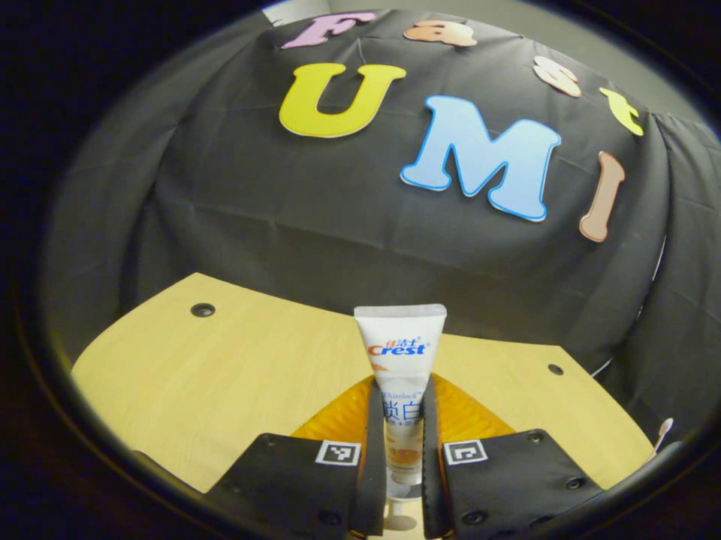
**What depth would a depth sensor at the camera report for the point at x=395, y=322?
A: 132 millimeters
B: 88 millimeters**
B: 88 millimeters

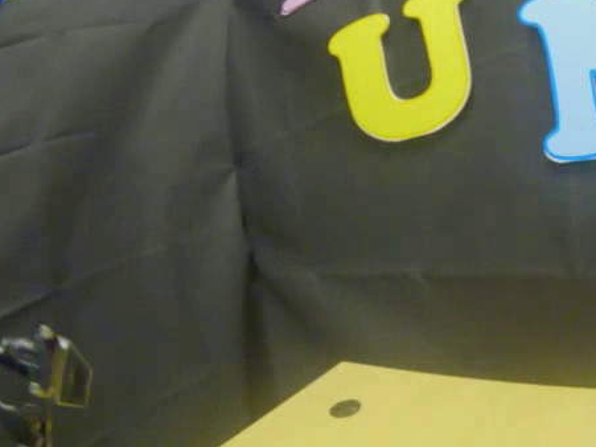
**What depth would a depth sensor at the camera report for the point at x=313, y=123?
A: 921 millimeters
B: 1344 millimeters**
A: 921 millimeters

